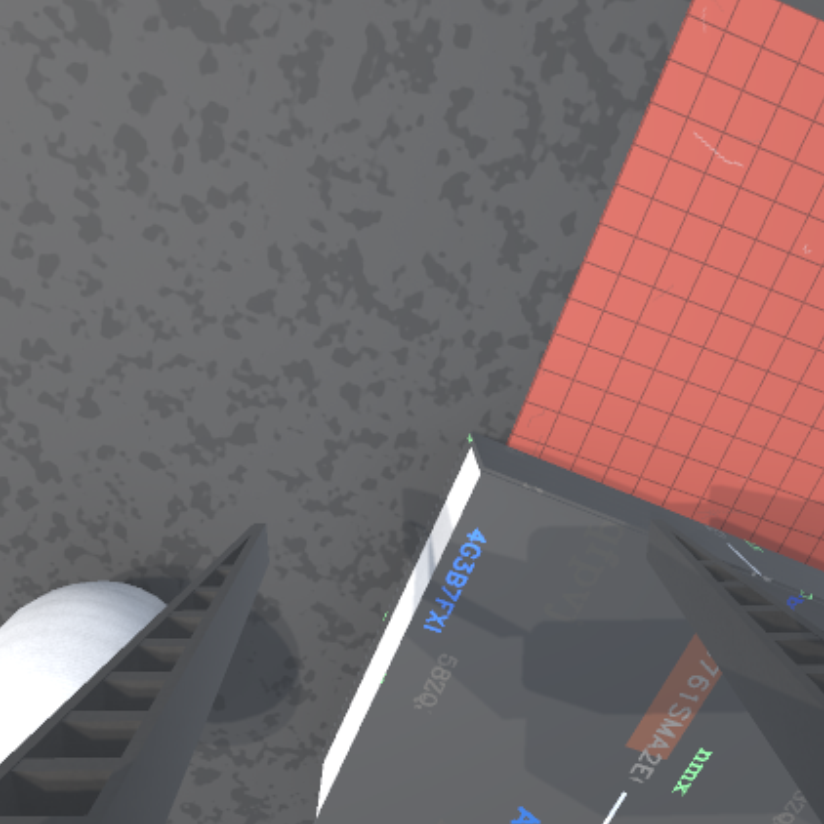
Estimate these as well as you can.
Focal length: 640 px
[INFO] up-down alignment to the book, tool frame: down: 2 in
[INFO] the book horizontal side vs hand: right
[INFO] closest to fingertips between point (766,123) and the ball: the ball
